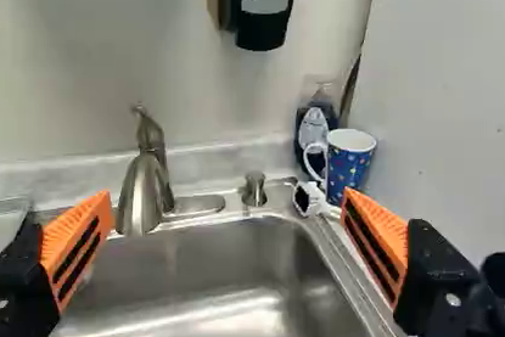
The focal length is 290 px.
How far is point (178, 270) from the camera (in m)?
0.583
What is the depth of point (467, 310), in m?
0.101
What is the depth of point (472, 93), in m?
0.368
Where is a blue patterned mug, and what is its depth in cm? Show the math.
Location: (347, 168)
Endpoints: (326, 136), (361, 183)
Size in pixels = √((361 - 326)² + (183 - 136)²) = 59 px
Real size ≈ 11.2 cm
Depth = focal length · real size / size in pixels = 290 · 11.2 / 59 = 55.1 cm
